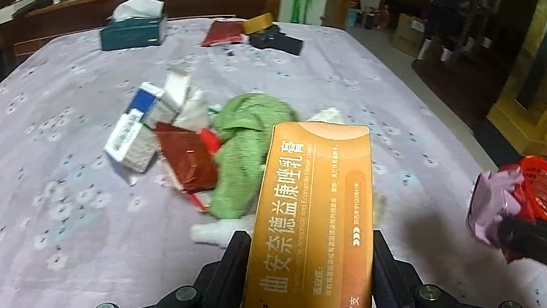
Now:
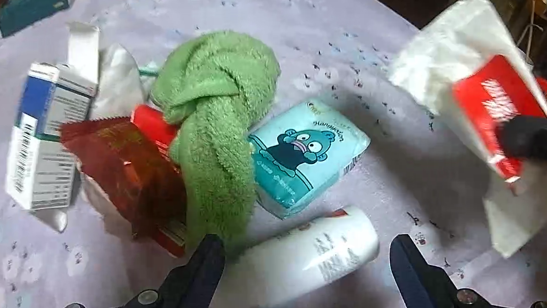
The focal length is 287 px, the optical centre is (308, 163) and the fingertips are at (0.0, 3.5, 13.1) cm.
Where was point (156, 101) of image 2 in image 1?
[215, 127]
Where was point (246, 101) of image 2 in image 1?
[265, 136]
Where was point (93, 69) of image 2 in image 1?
[181, 98]
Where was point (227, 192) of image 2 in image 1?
[242, 183]
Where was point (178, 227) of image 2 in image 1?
[208, 195]
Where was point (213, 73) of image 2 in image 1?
[249, 116]
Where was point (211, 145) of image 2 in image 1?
[239, 155]
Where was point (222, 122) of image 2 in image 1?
[248, 143]
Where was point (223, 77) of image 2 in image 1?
[254, 119]
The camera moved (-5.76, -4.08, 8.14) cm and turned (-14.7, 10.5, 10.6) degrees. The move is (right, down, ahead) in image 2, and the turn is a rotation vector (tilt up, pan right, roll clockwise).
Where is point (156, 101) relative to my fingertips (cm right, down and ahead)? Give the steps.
In image 1: (215, 127)
Lens distortion: too large to triangulate
Depth by eye ≈ 13.4 cm
Right of the camera ≈ -8.0 cm
Down from the camera ≈ -3.3 cm
From the fingertips = (right, down, depth) - fingertips = (-8.0, -3.3, 13.4) - (0.0, 3.5, 13.1) = (-8.0, -6.8, 0.3) cm
Between the fingers? no
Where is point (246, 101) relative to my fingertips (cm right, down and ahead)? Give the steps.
In image 1: (265, 136)
Lens distortion: small
Corrected for the turn = (265, 136) rotated by (14.7, -10.5, -10.6) degrees = (193, 70)
Disparity in x = 193 - 246 = -53 px
Pixels from centre = 193 - 308 = -115 px
Depth = (focal length · move right - pixels from centre · move ahead) / disparity = (287 · (-5.76) - (-115) · 8.14) / (-53) = (-1653.12 - (-936.1)) / (-53) = -717.02 / (-53) = 13.5 cm
Right of the camera = (x - centre x) · depth / focal length = (246 - 308) · 13.5 / 287 = -2.9 cm
Down from the camera = (y - centre y) · depth / focal length = (101 - 163) · 13.5 / 287 = -2.9 cm
From the fingertips = (right, down, depth) - fingertips = (-2.9, -2.9, 13.5) - (0.0, 3.5, 13.1) = (-2.9, -6.4, 0.4) cm
Between the fingers? no
